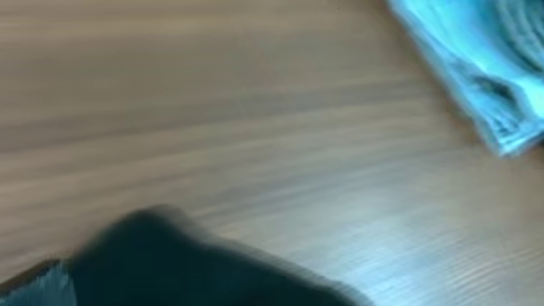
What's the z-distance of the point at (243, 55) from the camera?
30.5cm

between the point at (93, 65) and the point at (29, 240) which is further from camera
the point at (93, 65)

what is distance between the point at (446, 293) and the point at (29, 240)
20.7cm

